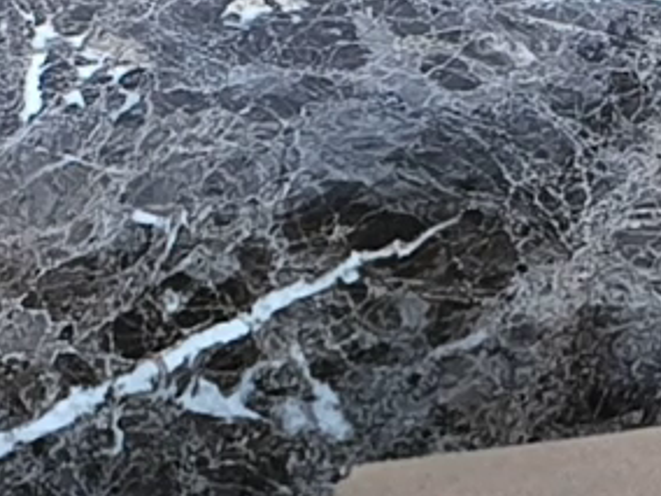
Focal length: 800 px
How far into the scene is the surface at [154, 483], counting from the camera?
(1) 7 in
(2) 15 in
(1)
How far does the surface at [473, 285] sit from the surface at [424, 17]?
(1) 7 in
(2) 1 in
(3) 4 in
(4) 2 in
(3)
distance from the surface at [87, 61] to the surface at [596, 427]?
(1) 25 in
(2) 7 in
(3) 14 in
(2)
Please compute the straight-line distance between the surface at [82, 43] and the surface at [257, 401].
(1) 5 in
(2) 2 in
(3) 3 in
(4) 1 in
(1)
Guess how far the surface at [473, 285] is from the lens.
(1) 17 in
(2) 9 in
(2)
Depth comparison between the surface at [596, 427] and the surface at [424, 17]: which is farther?
(1) the surface at [424, 17]
(2) the surface at [596, 427]
(1)
Tell me the distance between the camera and the surface at [87, 61].
(1) 2 in
(2) 9 in
(3) 5 in
(2)
